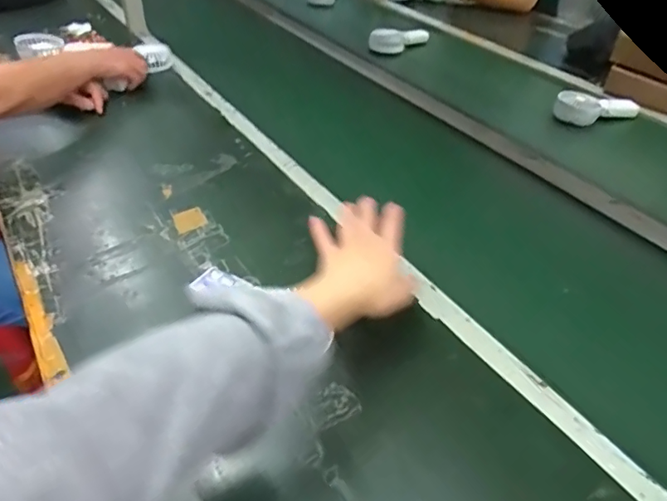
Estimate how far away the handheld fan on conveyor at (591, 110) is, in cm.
107.3
